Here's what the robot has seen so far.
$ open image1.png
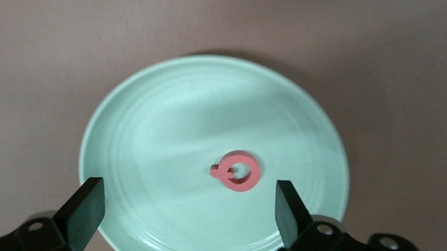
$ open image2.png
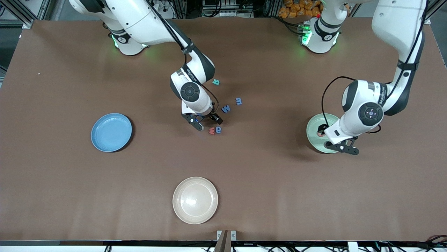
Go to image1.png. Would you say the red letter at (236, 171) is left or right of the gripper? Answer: right
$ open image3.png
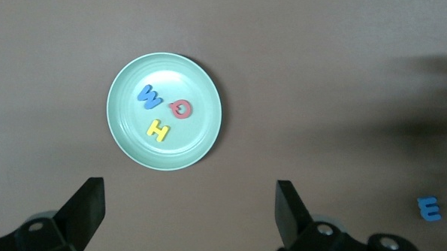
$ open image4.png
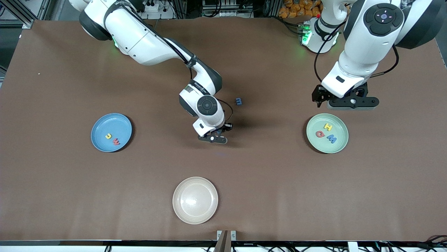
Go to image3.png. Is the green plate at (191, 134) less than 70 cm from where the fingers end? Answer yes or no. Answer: yes
